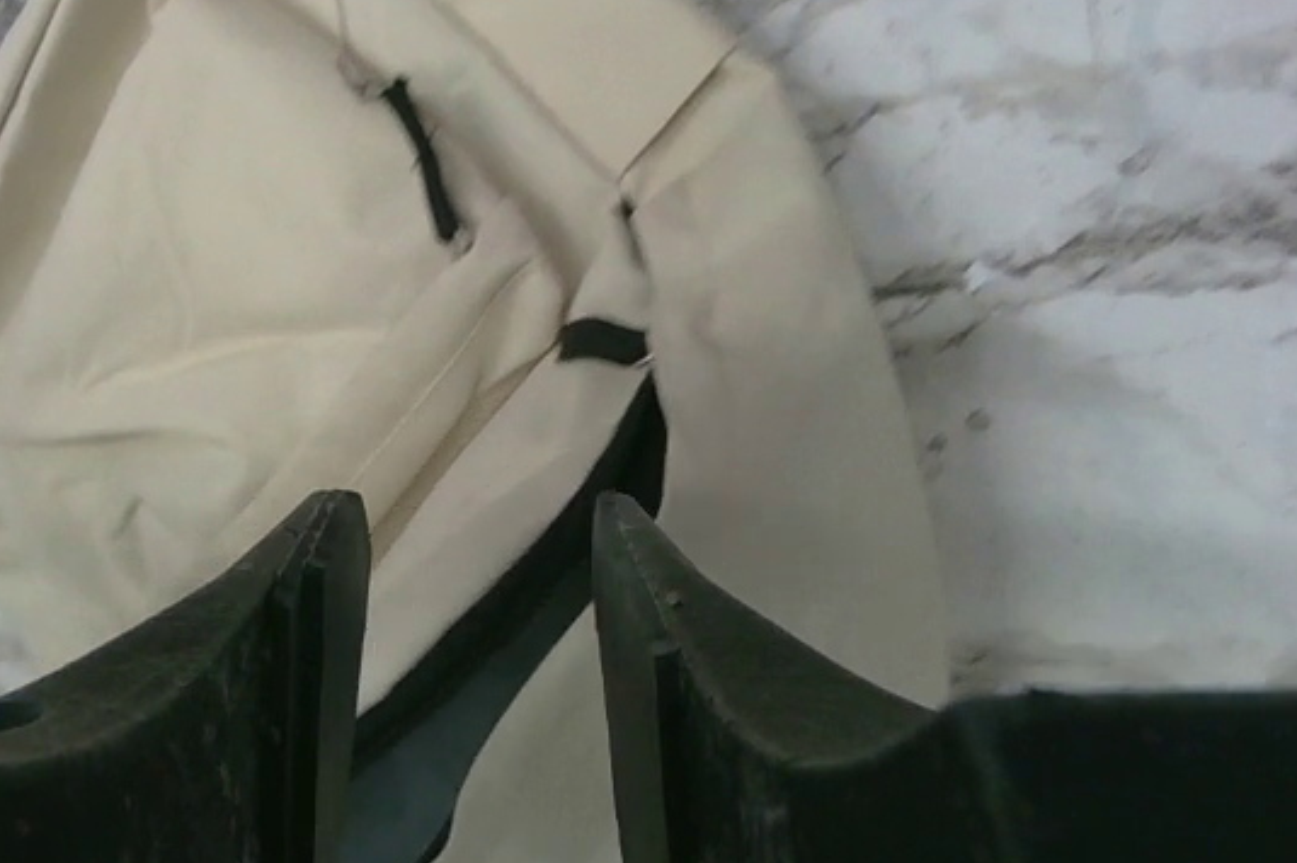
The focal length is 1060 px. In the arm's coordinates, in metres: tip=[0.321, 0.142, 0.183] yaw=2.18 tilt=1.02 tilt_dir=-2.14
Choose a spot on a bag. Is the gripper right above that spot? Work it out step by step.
Bag: at (384, 202)
Where the gripper would land: (755, 470)
Offset right in the image ≈ -0.109 m
Offset up in the image ≈ 0.076 m
Image right, in the arm's axes = (cos(yaw), sin(yaw)) = (cos(2.18), sin(2.18)) = (-0.572, 0.820)
Image up, in the arm's axes = (-sin(yaw), cos(yaw)) = (-0.820, -0.572)
Move = offset right * image right + offset up * image up = -0.109 * (-0.572, 0.820) + 0.076 * (-0.820, -0.572) = (0.000, -0.133) m
Target = tip + move = (0.321, 0.142) + (0.000, -0.133) = (0.321, 0.009) m
Distance to move = sqrt(0.000^2 + (-0.133)^2) = 0.133 m
Lined up (within 0.02 m)? 0.133 >= 0.02, so no
